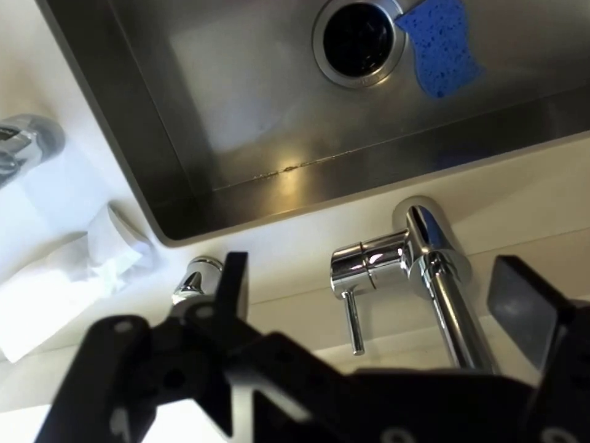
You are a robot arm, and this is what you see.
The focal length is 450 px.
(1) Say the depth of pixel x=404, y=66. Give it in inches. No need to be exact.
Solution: ~23 in.
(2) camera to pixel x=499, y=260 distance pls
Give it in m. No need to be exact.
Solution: ~0.16 m.
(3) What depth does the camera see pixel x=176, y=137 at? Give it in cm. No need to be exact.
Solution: ~63 cm.
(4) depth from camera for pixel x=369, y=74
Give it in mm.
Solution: ~584 mm.
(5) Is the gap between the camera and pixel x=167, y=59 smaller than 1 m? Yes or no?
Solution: Yes.
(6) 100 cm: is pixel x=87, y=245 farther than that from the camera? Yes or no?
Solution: No.
